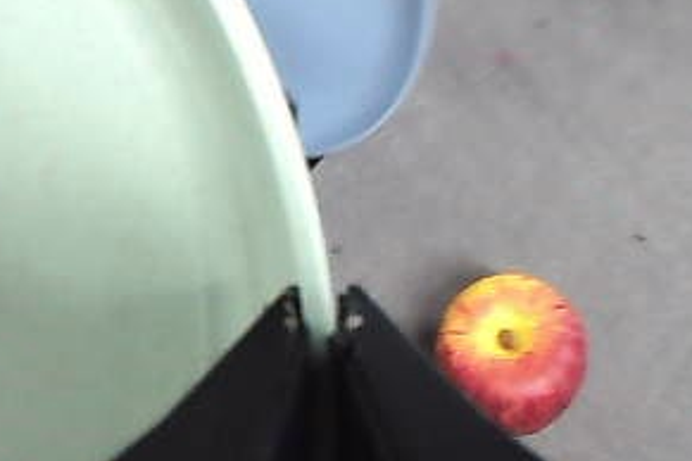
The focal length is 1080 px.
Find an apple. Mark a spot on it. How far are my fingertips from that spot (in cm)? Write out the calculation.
Where the fingertips would meet: pixel (321, 323), depth ≈ 13.3 cm
Apple: pixel (512, 348), depth ≈ 50.3 cm
Ahead = object depth - fingertip depth = 50.3 - 13.3 = 37.0 cm
Right of the fingertips ≈ 8.9 cm
Down from the fingertips ≈ 8.6 cm
Total distance = √(ahead² + right² + down²) = √(37.0² + 8.9² + 8.6²) = 39.0 cm
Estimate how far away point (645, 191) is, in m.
0.61
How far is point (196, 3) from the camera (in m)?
0.14
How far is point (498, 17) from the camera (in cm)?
67.1
